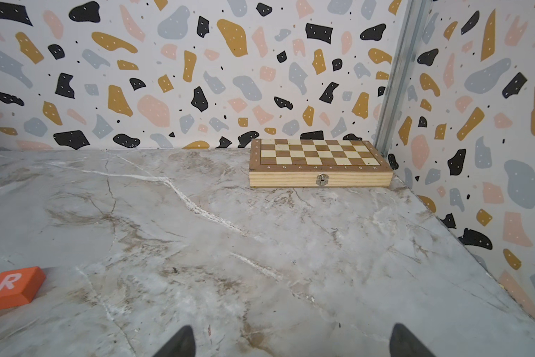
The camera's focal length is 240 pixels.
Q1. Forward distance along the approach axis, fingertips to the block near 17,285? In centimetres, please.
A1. 9.6

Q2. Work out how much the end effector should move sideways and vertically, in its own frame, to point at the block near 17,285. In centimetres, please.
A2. 25.3 to the left; 7.2 down

